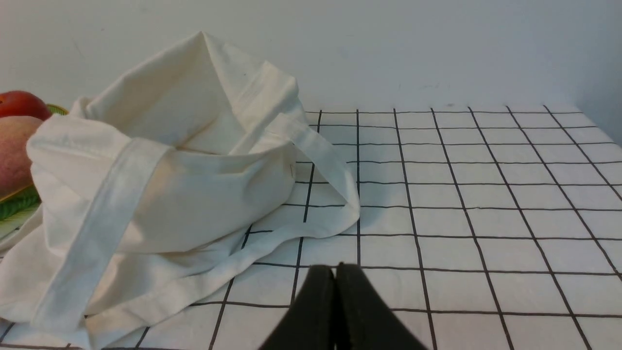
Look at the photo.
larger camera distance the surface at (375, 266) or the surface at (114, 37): The surface at (114, 37)
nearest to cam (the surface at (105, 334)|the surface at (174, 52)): The surface at (105, 334)
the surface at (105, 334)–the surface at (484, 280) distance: 269 mm
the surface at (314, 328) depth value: 74 mm
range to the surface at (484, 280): 332 mm
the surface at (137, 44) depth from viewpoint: 561 mm
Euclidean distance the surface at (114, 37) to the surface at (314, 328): 578 mm
